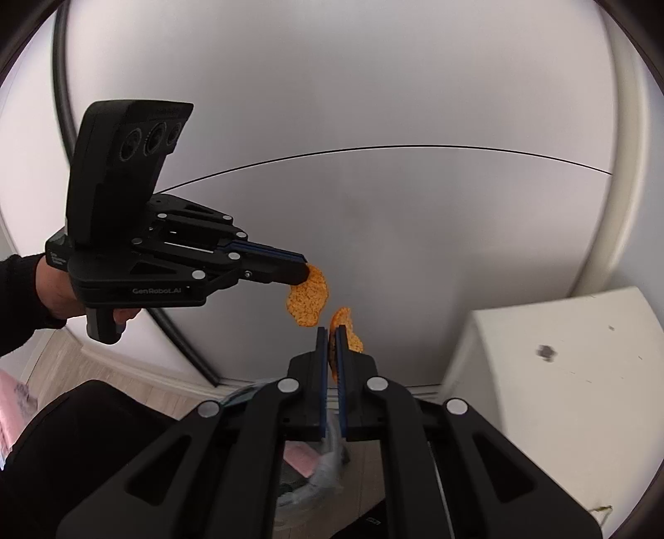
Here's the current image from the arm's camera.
the surface at x=351, y=161 distance from the surface at x=170, y=96	9.4 inches
3D distance between the surface at x=424, y=257 and the surface at x=225, y=326	15.0 inches
depth of the surface at x=535, y=186	8.4 inches
range to the surface at x=225, y=326	18.2 inches
deeper of the surface at x=351, y=161 and the surface at x=274, y=228	The surface at x=274, y=228
the surface at x=373, y=309 to the surface at x=535, y=186 dist	11.1 inches
the surface at x=373, y=309 depth	14.6 inches
